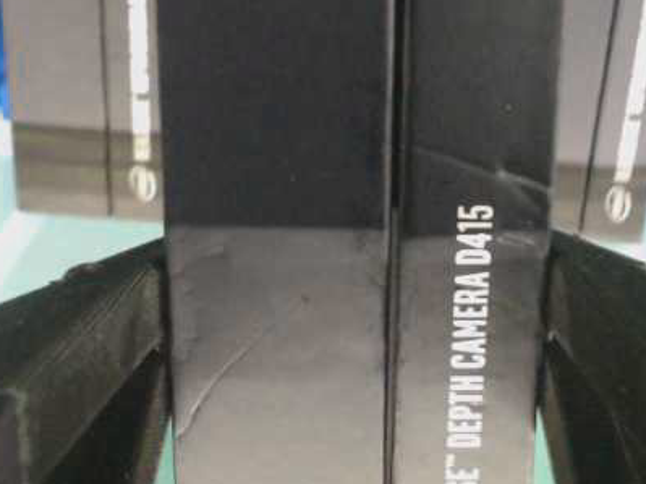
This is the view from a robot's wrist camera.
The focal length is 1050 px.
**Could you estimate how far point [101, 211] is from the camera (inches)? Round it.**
14

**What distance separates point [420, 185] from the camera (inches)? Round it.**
5

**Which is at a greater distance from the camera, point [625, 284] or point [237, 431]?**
point [237, 431]

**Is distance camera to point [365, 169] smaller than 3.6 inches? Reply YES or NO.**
NO.

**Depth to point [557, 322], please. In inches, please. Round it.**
5

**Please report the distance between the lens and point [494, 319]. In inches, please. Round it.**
6

